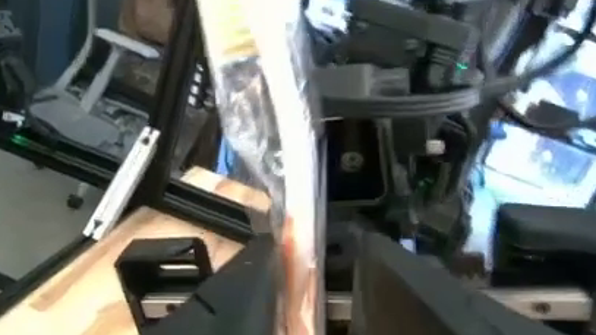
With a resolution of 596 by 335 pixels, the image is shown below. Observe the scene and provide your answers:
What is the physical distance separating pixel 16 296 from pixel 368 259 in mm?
412

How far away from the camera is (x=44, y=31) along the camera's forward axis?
249.9cm

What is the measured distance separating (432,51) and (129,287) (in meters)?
0.166

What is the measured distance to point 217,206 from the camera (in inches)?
25.53

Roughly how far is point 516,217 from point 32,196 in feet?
7.352

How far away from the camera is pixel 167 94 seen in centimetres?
57.3

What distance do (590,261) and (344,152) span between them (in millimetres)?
90

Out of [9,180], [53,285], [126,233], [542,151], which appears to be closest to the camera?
[53,285]

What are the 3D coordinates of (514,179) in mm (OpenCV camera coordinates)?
(1590, 87, 3551)

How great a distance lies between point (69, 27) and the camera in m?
2.619

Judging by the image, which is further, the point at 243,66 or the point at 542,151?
the point at 542,151

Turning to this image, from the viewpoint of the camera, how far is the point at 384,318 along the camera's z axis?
89 millimetres

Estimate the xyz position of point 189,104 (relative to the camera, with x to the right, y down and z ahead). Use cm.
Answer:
(-13.9, -8.1, 61.1)

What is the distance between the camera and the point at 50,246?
1.761m

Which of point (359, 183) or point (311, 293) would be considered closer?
point (311, 293)

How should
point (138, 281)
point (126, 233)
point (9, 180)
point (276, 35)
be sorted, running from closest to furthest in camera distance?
point (276, 35), point (138, 281), point (126, 233), point (9, 180)

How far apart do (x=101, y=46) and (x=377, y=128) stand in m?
2.095

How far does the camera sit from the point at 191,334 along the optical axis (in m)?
0.061

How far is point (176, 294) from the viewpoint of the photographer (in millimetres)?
196

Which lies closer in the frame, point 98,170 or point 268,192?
point 268,192

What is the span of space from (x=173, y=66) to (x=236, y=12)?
0.486 m

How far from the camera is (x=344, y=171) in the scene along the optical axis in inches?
7.25

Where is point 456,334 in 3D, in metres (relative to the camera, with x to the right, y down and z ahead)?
(0.021, 0.022, 0.063)
